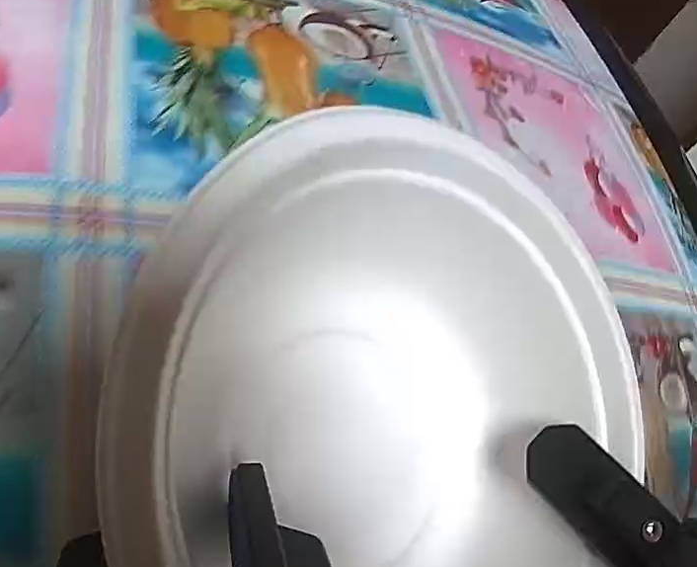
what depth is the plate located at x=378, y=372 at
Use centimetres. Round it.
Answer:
15 centimetres.
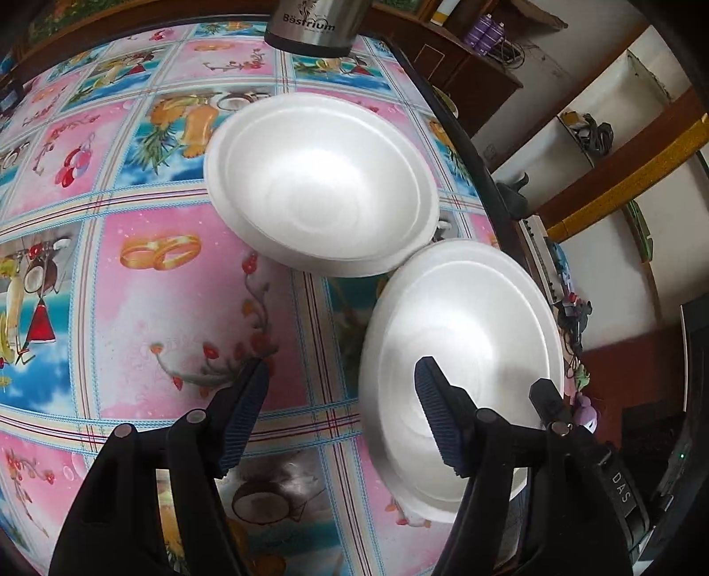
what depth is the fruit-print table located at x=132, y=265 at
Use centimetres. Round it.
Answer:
13 centimetres.
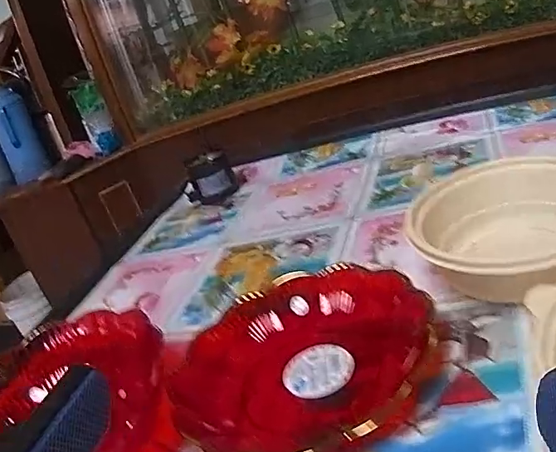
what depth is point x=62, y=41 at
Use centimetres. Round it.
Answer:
160 centimetres.
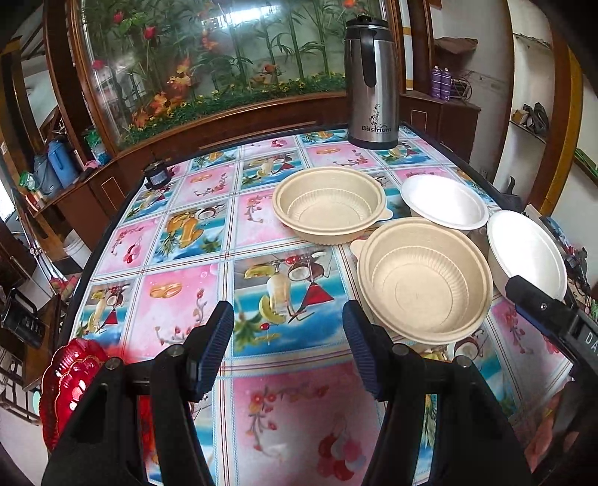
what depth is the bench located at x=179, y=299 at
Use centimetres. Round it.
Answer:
26 centimetres.
